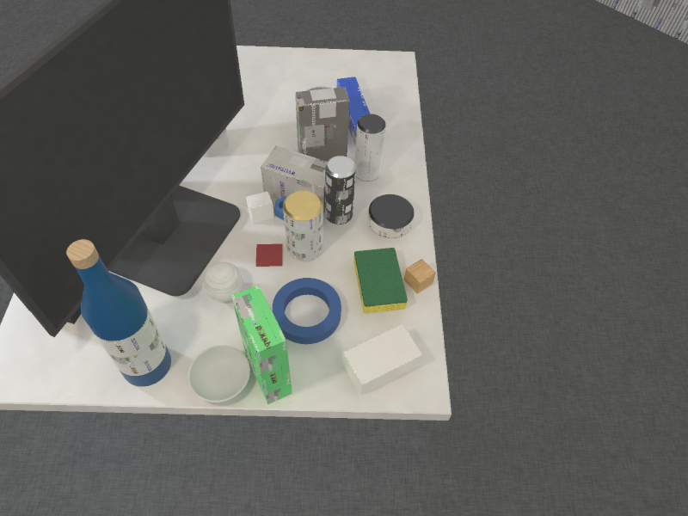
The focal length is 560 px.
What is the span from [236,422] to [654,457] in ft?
4.09

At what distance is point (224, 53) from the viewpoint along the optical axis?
38.21 inches

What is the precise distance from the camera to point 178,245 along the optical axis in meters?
1.01

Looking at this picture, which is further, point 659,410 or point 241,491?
point 659,410

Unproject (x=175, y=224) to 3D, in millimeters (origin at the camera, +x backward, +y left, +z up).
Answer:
(-1031, 307, 62)

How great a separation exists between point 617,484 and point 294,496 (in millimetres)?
924

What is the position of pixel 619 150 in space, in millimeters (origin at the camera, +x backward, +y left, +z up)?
(-2444, -1194, 464)

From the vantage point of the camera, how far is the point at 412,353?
870mm

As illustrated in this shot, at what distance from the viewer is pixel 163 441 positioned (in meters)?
1.65

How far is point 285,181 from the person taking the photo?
104.7 centimetres

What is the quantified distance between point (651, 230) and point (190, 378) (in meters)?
1.97

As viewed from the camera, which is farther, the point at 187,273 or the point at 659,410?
the point at 659,410

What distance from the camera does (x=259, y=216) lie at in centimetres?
105.2

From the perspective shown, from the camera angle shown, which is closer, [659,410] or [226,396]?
[226,396]

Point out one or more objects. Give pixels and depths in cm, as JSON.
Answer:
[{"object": "box", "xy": [263, 343], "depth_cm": 72.1}, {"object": "block", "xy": [419, 276], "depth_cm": 95.9}, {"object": "tile", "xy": [268, 254], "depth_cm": 101.5}, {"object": "ball", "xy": [222, 281], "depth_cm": 91.1}]

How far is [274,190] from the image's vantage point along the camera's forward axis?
3.548ft

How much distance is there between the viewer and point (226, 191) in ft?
3.63

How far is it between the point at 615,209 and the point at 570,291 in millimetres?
479
